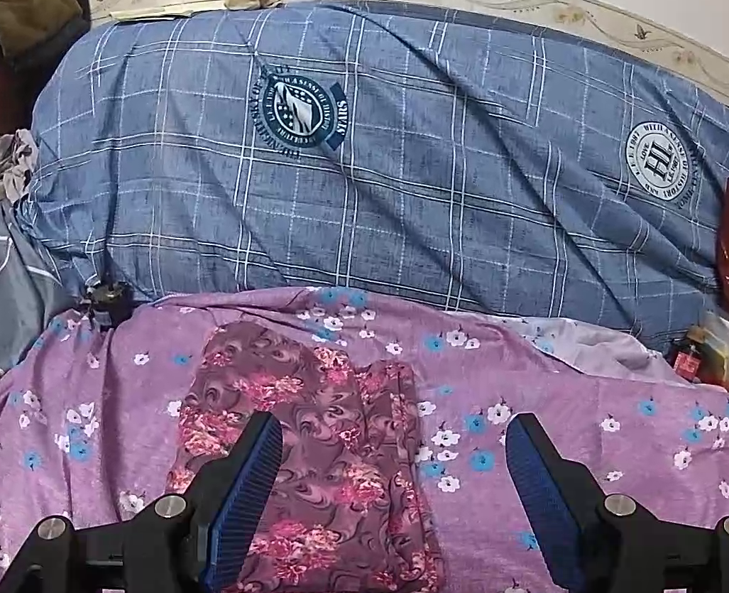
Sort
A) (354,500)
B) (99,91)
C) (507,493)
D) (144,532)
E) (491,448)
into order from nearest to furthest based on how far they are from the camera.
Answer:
(144,532) < (354,500) < (507,493) < (491,448) < (99,91)

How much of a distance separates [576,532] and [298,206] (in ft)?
1.860

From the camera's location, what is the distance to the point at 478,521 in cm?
34.7

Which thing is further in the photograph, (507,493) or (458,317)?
(458,317)

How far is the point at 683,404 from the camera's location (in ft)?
1.430

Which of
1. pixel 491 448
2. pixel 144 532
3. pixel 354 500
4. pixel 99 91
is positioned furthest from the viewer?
pixel 99 91

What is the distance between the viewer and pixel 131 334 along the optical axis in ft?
1.795

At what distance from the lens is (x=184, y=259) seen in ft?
1.981

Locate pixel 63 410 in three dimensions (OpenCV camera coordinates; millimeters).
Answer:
(-342, 126, 392)

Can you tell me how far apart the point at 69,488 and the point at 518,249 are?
622 mm

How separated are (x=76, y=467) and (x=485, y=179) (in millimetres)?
606

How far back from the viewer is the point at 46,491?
307mm

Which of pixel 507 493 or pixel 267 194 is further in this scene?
pixel 267 194

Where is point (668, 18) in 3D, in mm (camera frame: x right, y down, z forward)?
(675, -641, 649)

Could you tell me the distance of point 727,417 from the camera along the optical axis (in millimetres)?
387

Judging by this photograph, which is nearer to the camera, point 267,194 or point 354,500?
point 354,500

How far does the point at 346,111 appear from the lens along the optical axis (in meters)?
0.562

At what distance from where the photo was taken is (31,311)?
0.501 metres

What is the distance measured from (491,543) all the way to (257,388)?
272mm

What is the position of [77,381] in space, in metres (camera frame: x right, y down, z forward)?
(-0.351, 0.100, 0.438)

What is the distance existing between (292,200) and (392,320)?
218 millimetres

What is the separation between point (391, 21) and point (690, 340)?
2.305 ft

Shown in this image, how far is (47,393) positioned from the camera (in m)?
0.409
